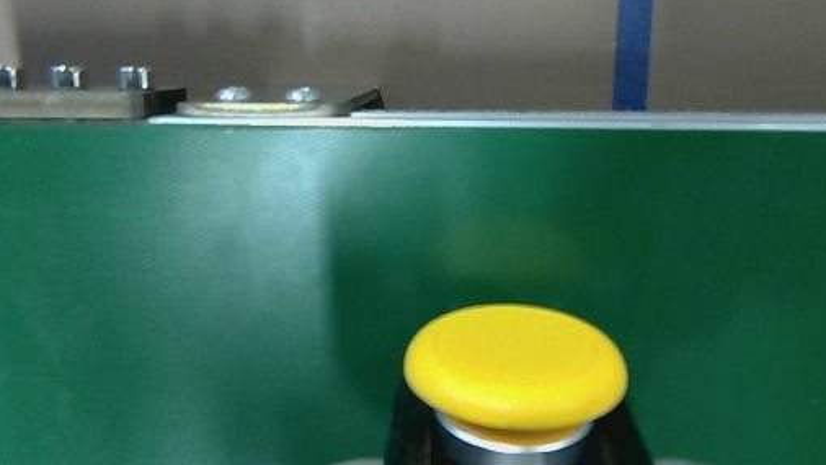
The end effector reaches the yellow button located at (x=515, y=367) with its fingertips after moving 0.3 cm left, 2.5 cm up and 3.0 cm back.
